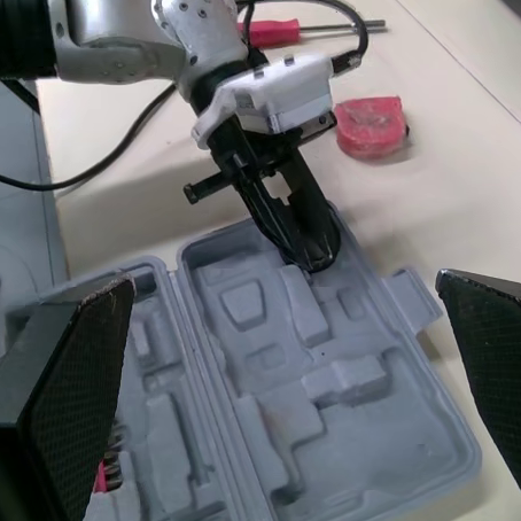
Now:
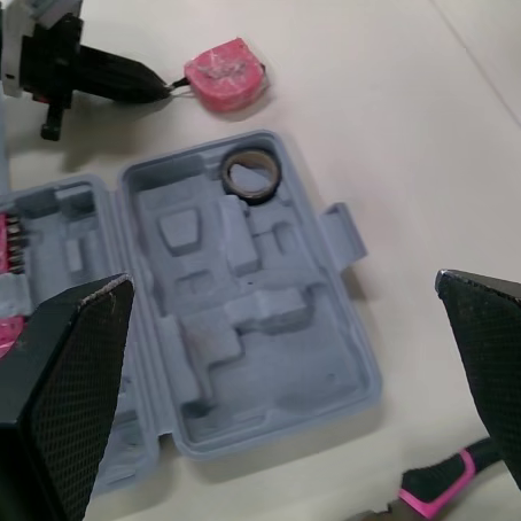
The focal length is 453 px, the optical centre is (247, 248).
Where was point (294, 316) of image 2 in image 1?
[374, 385]
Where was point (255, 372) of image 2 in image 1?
[341, 449]
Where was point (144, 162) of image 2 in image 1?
[201, 239]
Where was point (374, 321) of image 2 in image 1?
[457, 384]
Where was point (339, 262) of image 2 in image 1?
[412, 324]
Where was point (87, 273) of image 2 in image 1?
[155, 356]
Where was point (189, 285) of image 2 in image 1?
[261, 360]
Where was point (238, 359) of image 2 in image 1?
[321, 436]
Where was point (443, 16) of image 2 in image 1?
[469, 73]
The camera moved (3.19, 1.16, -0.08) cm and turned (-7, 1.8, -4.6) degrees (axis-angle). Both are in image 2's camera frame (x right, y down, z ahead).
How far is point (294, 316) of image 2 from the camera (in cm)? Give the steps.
In image 1: (374, 385)
Lens distortion: small
Without the rotation = (374, 385) rotated by (7, -1.8, 4.6) degrees = (347, 334)
Parallax in x = 347 - 294 = 53 px
Pixels from centre = 347 - 247 = 100 px
Depth = (focal length · move right - pixels from centre · move ahead) / parallax = (453 · 3.19 - 100 · (-0.08)) / 53 = (1445.07 - (-8)) / 53 = 1453.07 / 53 = 27.4 cm
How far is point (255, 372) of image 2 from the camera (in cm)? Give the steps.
In image 1: (341, 449)
Lens distortion: small
Without the rotation = (341, 449) rotated by (7, -1.8, 4.6) degrees = (309, 391)
Parallax in x = 309 - 255 = 54 px
Pixels from centre = 309 - 247 = 62 px
Depth = (focal length · move right - pixels from centre · move ahead) / parallax = (453 · 3.19 - 62 · (-0.08)) / 54 = (1445.07 - (-4.96)) / 54 = 1450.03 / 54 = 26.9 cm
